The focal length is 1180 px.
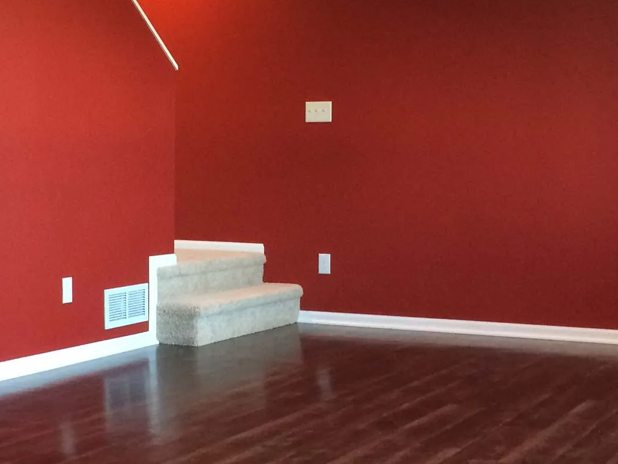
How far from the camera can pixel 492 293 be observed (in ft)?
22.1

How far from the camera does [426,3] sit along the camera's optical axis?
6818 mm

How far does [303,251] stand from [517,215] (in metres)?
1.34

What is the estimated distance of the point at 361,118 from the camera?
7039 millimetres

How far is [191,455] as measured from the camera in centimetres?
378

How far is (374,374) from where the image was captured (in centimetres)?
537

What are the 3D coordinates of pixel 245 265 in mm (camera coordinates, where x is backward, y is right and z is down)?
(-7082, -383, 204)

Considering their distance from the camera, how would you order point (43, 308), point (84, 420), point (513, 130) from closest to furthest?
1. point (84, 420)
2. point (43, 308)
3. point (513, 130)

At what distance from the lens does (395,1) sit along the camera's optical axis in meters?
6.89

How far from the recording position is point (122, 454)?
12.4ft

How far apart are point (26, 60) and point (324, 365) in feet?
6.46

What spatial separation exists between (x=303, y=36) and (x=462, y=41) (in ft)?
3.23

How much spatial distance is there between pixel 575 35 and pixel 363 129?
1.32m

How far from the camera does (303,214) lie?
7238 millimetres

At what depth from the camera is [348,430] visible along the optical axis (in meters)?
4.20

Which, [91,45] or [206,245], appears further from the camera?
[206,245]

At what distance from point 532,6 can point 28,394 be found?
3.53 m

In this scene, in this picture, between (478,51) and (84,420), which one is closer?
(84,420)

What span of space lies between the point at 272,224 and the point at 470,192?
1.28 meters

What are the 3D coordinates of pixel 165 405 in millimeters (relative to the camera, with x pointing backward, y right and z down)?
(-4592, -564, 679)

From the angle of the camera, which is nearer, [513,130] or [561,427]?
[561,427]

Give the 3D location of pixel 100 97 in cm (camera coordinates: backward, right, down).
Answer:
(-575, -102, -66)

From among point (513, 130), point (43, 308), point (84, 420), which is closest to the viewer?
point (84, 420)
